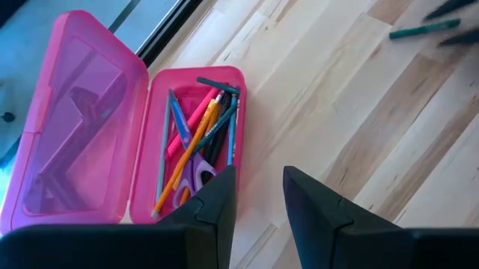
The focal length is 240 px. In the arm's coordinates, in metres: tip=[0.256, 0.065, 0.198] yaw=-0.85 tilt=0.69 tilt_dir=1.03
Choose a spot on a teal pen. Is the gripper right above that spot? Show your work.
Teal pen: pixel (232, 130)
Spot straight below the gripper: (290, 199)
Offset right in the picture ≈ -0.070 m
Offset up in the picture ≈ 0.090 m
Picture right, in the arm's axes = (cos(yaw), sin(yaw)) = (cos(-0.85), sin(-0.85)) = (0.660, -0.751)
Picture up, in the arm's axes = (-sin(yaw), cos(yaw)) = (0.751, 0.660)
Move = offset right · picture right + offset up · picture up = -0.070 · (0.660, -0.751) + 0.090 · (0.751, 0.660) = (0.021, 0.112) m
Goal = tip + move = (0.256, 0.065) + (0.021, 0.112) = (0.277, 0.177) m
Distance to move = √(0.021² + 0.112²) = 0.114 m
Lined up (within 0.02 m)? 0.114 ≥ 0.02, so no
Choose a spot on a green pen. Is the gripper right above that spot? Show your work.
Green pen: pixel (451, 23)
Spot straight below the gripper: (290, 199)
Offset right in the picture ≈ 0.209 m
Offset up in the picture ≈ 0.206 m
Picture right, in the arm's axes = (cos(yaw), sin(yaw)) = (cos(-0.85), sin(-0.85)) = (0.660, -0.751)
Picture up, in the arm's axes = (-sin(yaw), cos(yaw)) = (0.751, 0.660)
Move = offset right · picture right + offset up · picture up = 0.209 · (0.660, -0.751) + 0.206 · (0.751, 0.660) = (0.293, -0.021) m
Goal = tip + move = (0.256, 0.065) + (0.293, -0.021) = (0.549, 0.044) m
Distance to move = √(0.293² + (-0.021)²) = 0.294 m
Lined up (within 0.02 m)? 0.294 ≥ 0.02, so no
